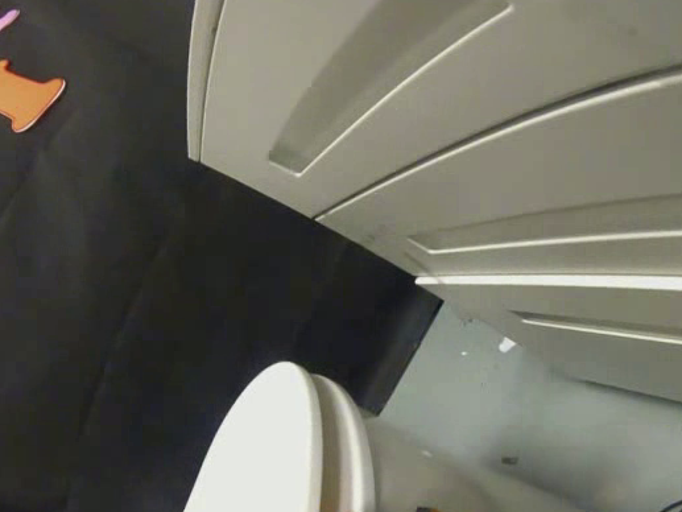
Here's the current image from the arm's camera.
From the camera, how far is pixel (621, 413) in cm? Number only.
33.9
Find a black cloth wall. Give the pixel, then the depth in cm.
(58, 383), 66.5 centimeters
